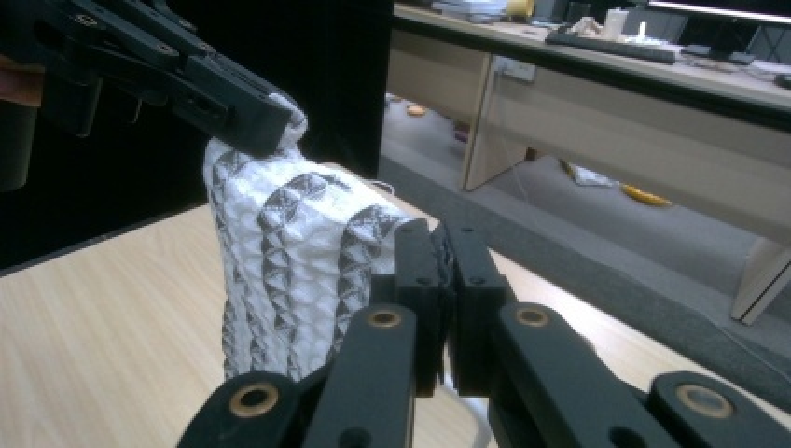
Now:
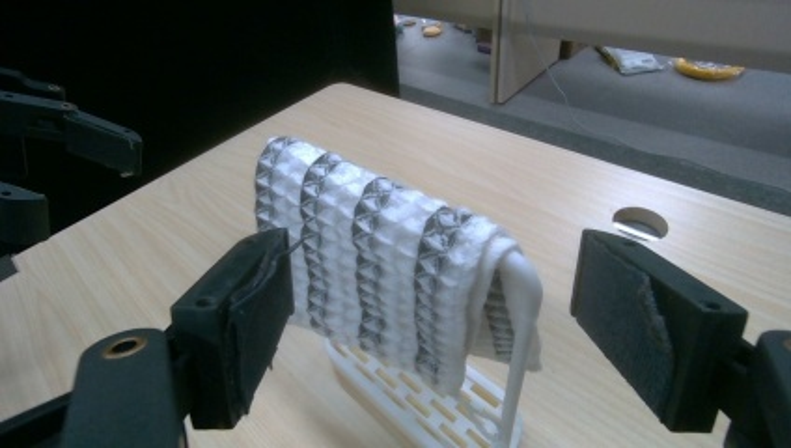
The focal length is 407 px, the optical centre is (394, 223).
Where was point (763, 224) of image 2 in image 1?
[669, 364]
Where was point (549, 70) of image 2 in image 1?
[514, 168]
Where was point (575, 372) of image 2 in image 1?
out of view
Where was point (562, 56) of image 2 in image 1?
[527, 158]
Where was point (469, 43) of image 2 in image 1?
[447, 129]
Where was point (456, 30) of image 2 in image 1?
[437, 115]
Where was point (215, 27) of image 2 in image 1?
hidden
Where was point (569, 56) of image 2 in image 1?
[534, 159]
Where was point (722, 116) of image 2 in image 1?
[656, 238]
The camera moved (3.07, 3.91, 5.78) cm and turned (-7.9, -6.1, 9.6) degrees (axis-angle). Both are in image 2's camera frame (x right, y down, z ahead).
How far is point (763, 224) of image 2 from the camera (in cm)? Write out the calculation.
In image 1: (669, 364)
Lens distortion: small
Without the rotation = (669, 364) rotated by (7.9, 6.1, -9.6) degrees = (744, 260)
Shift in y = 260 - 224 = 36 px
Pixels from centre = 260 - 223 = 37 px
Depth = (focal length × move down - pixels from centre × move ahead) / shift = (407 × 3.91 - 37 × 5.78) / 36 = (1591.37 - 213.86) / 36 = 1377.51 / 36 = 38.3 cm
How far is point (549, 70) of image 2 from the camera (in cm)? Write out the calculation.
In image 1: (514, 168)
Lens distortion: small
Without the rotation = (514, 168) rotated by (7.9, 6.1, -9.6) degrees = (551, 82)
Shift in y = 82 - 70 = 12 px
Pixels from centre = 82 - 223 = -141 px
Depth = (focal length × move down - pixels from centre × move ahead) / shift = (407 × 3.91 - (-141) × 5.78) / 12 = (1591.37 - (-814.98)) / 12 = 2406.35 / 12 = 200.5 cm
